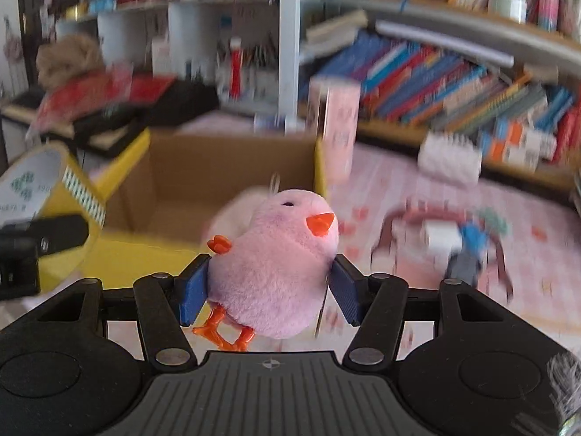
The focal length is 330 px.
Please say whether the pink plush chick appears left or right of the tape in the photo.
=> right
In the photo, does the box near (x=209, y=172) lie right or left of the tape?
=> right
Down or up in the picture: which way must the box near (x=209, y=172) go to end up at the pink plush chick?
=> down
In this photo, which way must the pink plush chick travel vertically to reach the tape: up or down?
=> up
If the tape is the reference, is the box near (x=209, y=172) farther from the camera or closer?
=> farther
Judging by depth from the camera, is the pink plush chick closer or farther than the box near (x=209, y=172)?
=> closer
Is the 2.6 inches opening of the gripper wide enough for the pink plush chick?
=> Yes.
